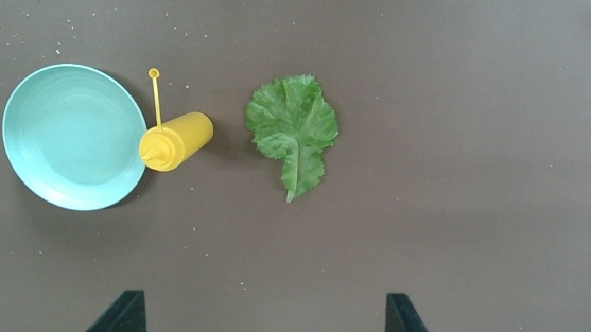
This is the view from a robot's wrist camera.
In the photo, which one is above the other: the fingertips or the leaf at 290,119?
The leaf at 290,119
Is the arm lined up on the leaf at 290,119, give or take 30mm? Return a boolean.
False
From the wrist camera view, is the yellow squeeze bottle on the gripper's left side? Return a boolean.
True
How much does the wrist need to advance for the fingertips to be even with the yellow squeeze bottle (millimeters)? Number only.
256
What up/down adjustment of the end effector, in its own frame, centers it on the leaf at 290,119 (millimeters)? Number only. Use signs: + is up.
60
